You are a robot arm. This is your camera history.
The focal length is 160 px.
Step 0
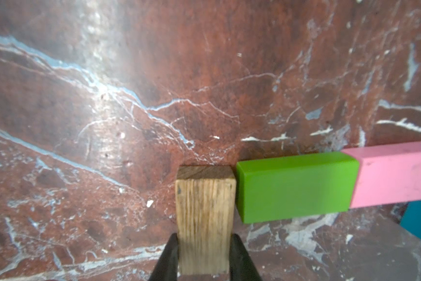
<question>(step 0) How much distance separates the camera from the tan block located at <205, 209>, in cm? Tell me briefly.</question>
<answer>I'd estimate 8.2 cm.</answer>
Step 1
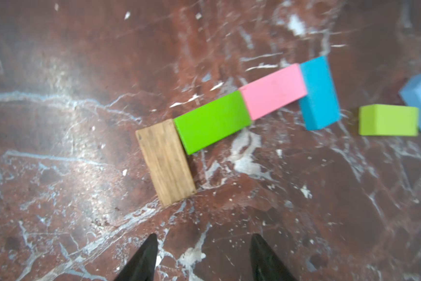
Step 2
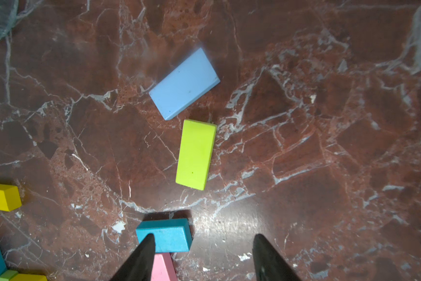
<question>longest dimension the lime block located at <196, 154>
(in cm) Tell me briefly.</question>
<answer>6.1 cm end to end.</answer>
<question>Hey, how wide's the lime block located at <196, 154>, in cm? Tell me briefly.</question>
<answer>Approximately 3.1 cm.</answer>
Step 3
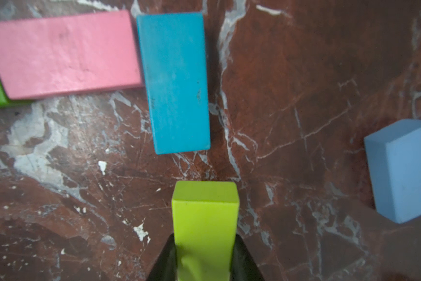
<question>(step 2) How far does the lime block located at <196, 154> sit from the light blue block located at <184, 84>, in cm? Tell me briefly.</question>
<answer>Around 6.0 cm, point to point.</answer>
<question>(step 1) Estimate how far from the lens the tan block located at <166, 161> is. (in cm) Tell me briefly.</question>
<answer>The tan block located at <166, 161> sits about 12.8 cm away.</answer>
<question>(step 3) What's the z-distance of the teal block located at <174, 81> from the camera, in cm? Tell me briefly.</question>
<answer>About 7.8 cm from the camera.</answer>
